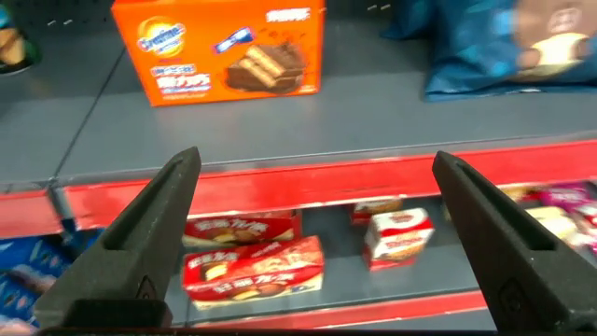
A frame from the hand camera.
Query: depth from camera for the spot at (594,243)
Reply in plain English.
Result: Looks like 24.6 inches.
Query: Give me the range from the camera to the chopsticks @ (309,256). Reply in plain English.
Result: I'd need a view that shows the chopsticks, and this one doesn't.
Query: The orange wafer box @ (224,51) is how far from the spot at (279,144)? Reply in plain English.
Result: My estimate is 4.3 inches.
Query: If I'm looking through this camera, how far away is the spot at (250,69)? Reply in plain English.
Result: Looks like 12.7 inches.
